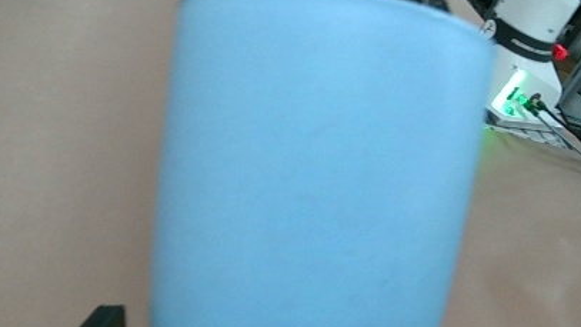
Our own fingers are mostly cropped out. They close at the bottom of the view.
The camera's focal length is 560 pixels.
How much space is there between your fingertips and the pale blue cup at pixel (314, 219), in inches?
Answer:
Approx. 2.2 inches.
